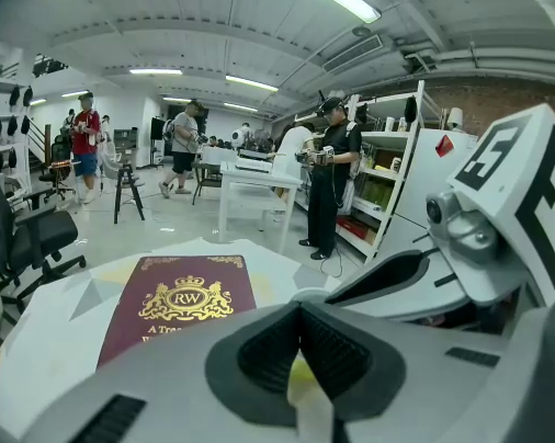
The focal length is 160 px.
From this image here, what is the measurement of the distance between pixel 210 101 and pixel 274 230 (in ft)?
18.332

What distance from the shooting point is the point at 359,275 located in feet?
0.420

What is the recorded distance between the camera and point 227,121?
17.151ft

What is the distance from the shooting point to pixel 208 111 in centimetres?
502.2

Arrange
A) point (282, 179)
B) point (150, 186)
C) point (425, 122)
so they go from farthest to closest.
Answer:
1. point (150, 186)
2. point (425, 122)
3. point (282, 179)

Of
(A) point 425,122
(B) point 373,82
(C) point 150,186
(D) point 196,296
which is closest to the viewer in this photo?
(D) point 196,296

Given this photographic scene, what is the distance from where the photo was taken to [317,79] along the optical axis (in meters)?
2.801

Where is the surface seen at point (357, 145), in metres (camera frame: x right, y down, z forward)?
(0.682, -0.671, 1.260)

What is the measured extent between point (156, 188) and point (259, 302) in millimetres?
3737

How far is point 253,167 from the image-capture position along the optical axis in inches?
47.12

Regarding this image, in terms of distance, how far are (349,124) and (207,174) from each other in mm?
2740

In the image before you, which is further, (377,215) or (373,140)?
(373,140)

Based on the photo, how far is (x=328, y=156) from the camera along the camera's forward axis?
4.209 ft

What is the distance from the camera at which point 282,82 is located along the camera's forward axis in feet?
10.633

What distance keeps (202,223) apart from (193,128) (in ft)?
5.382

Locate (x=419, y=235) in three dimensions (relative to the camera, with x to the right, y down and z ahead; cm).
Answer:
(120.9, 12.2, 111.9)

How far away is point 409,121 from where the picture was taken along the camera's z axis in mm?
1071

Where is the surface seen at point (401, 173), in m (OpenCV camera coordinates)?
(1.120, -0.439, 1.224)

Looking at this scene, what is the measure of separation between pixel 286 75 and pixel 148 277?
4.391 metres

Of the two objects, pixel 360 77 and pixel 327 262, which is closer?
pixel 327 262

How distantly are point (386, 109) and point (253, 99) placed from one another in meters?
4.888

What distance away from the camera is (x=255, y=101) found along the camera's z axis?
489.9 centimetres

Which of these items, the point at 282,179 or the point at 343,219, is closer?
the point at 282,179
